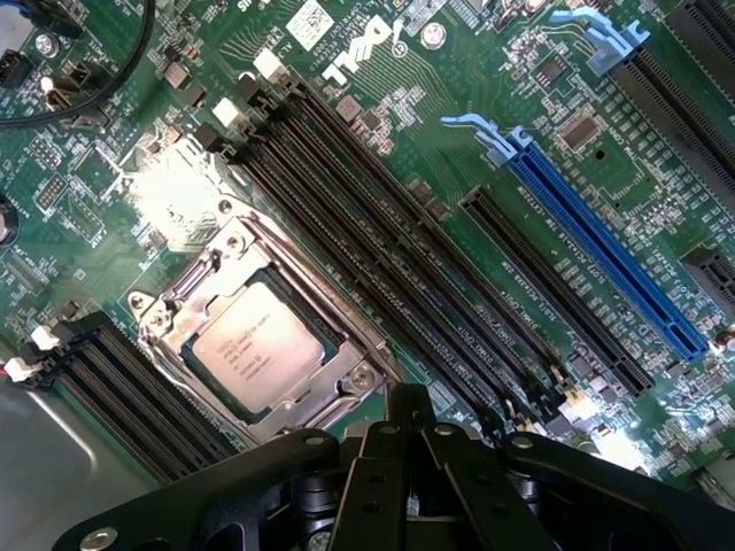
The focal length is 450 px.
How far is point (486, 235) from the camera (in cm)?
15.8
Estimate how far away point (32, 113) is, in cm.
17.3
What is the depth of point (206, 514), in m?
0.079
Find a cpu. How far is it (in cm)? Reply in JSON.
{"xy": [256, 346], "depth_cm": 17.1}
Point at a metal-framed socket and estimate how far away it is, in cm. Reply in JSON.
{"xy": [190, 310], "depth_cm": 17.3}
